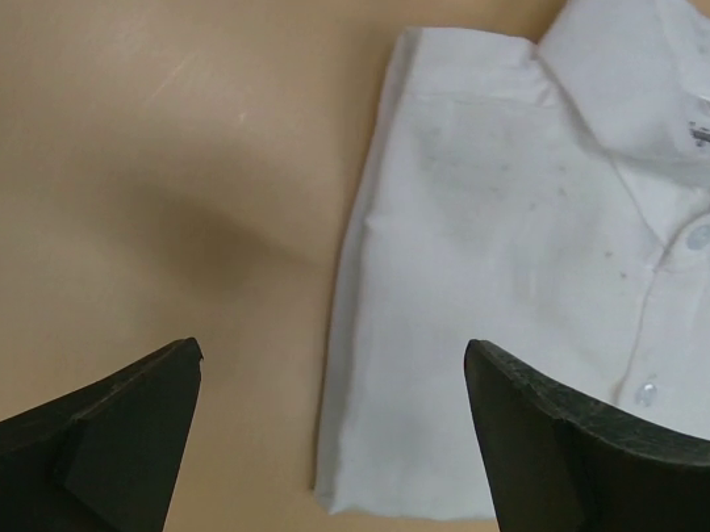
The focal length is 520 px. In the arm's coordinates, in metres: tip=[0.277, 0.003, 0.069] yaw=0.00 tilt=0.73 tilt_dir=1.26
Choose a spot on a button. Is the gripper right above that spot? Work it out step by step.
Button: at (700, 237)
Where the gripper would land: (300, 307)
Error right in the image ≈ 0.159 m
Error up in the image ≈ 0.025 m
Image right, in the arm's axes = (cos(yaw), sin(yaw)) = (cos(0.00), sin(0.00)) = (1.000, 0.000)
Image up, in the arm's axes = (-sin(yaw), cos(yaw)) = (0.000, 1.000)
Move = error right × image right + error up × image up = 0.159 × (1.000, 0.000) + 0.025 × (0.000, 1.000) = (0.159, 0.025) m
Target = tip + move = (0.277, 0.003) + (0.159, 0.025) = (0.436, 0.028) m
Distance to move = √(0.159² + 0.025²) = 0.161 m
Lined up (within 0.02 m)? 0.161 ≥ 0.02, so no
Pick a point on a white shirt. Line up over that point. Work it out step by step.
White shirt: at (563, 200)
Where the gripper would land: (300, 307)
Error right in the image ≈ 0.100 m
Error up in the image ≈ 0.040 m
Image right, in the arm's axes = (cos(yaw), sin(yaw)) = (cos(0.00), sin(0.00)) = (1.000, 0.000)
Image up, in the arm's axes = (-sin(yaw), cos(yaw)) = (0.000, 1.000)
Move = error right × image right + error up × image up = 0.100 × (1.000, 0.000) + 0.040 × (0.000, 1.000) = (0.100, 0.040) m
Target = tip + move = (0.277, 0.003) + (0.100, 0.040) = (0.377, 0.043) m
Distance to move = √(0.100² + 0.040²) = 0.108 m
Lined up before the move (within 0.02 m)? 0.108 ≥ 0.02, so no
